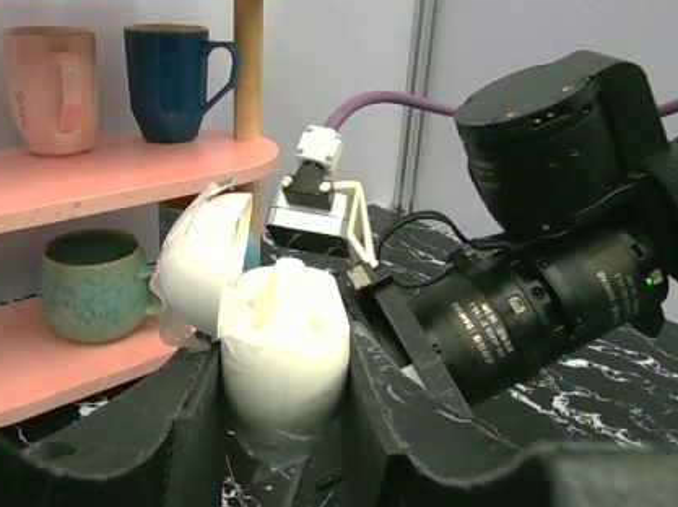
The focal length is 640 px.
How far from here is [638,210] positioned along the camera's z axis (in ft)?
0.886

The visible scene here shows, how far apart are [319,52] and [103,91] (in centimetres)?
32.9

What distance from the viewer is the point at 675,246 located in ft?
0.884

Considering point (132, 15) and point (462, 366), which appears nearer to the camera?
point (462, 366)

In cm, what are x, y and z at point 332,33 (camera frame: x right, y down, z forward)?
(-1.0, -31.5, 90.6)

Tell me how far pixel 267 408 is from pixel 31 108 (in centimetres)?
53.0

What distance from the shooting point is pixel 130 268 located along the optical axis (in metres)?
0.572

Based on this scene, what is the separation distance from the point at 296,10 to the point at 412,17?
0.765ft

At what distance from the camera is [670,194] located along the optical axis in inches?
10.06

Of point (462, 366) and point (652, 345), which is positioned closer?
point (462, 366)

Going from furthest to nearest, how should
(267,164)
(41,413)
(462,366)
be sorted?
(267,164) > (41,413) > (462,366)

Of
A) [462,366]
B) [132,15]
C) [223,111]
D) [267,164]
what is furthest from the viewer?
[223,111]

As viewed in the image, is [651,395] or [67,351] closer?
[67,351]

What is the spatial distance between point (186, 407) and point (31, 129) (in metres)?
0.551

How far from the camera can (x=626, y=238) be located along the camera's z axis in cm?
27.1

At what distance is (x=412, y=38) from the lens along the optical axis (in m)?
1.016

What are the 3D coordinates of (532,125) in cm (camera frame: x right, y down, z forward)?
(7.0, -4.7, 23.7)

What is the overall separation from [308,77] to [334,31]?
0.075 meters

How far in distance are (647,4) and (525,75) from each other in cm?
63.1

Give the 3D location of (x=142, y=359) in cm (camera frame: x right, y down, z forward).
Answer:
(-18.3, 9.9, 57.6)

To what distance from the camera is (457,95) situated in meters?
1.005

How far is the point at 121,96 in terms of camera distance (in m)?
0.720

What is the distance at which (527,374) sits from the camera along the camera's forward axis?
10.78 inches
